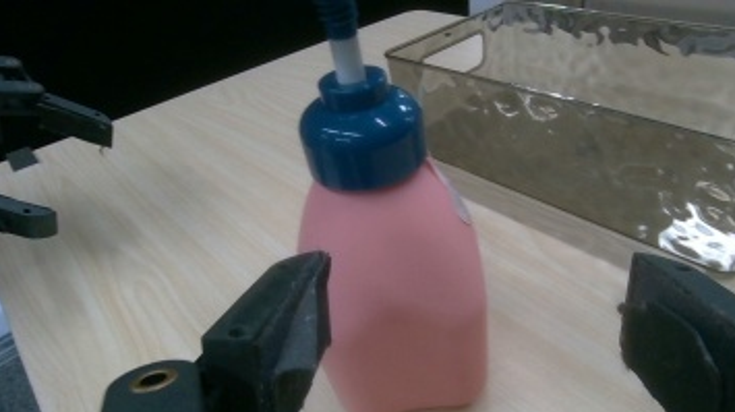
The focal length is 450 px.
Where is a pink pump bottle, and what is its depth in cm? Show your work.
Location: (384, 220)
Edges: (302, 225), (454, 192)
Apparent size = sqrt((454 - 302)**2 + (225 - 192)**2) = 156 px
Actual size ~ 5.2 cm
Distance from the camera = focal length * actual size / apparent size = 450 * 5.2 / 156 = 15.0 cm
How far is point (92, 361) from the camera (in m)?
0.240
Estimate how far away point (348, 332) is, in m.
0.153
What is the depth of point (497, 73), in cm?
42.8
